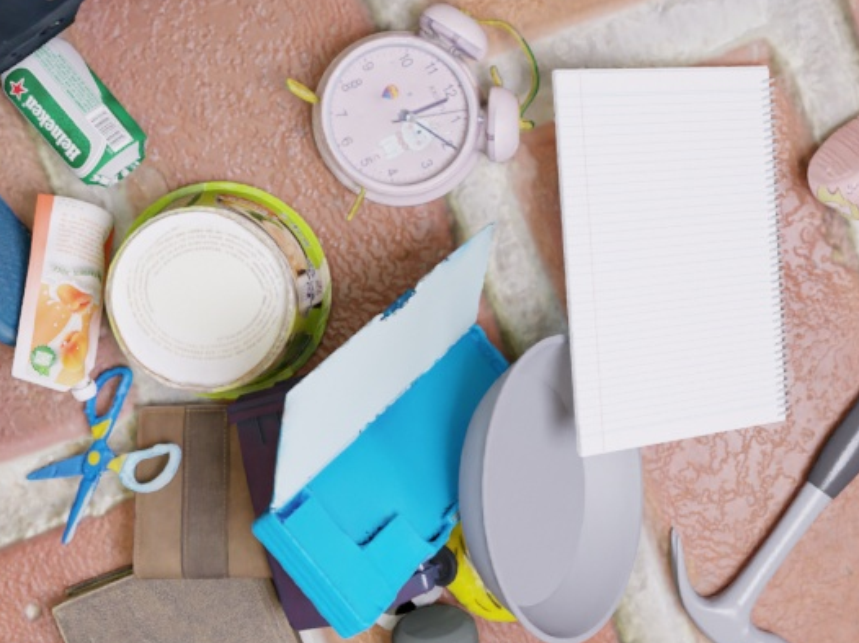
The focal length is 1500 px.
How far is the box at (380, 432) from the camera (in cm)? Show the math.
Edges: (485, 227), (351, 637)
Real size across the line of sight ≈ 26.8 cm
Size in the image = √((485 - 351)² + (637 - 227)²) = 431 px
Depth = focal length × real size / size in the image = 1500 × 26.8 / 431 = 93.3 cm
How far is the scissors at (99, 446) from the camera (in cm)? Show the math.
Edges: (64, 522), (181, 455)
Real size across the line of sight ≈ 9.0 cm
Size in the image = √((181 - 64)² + (522 - 455)²) = 135 px
Depth = focal length × real size / size in the image = 1500 × 9.0 / 135 = 100.0 cm
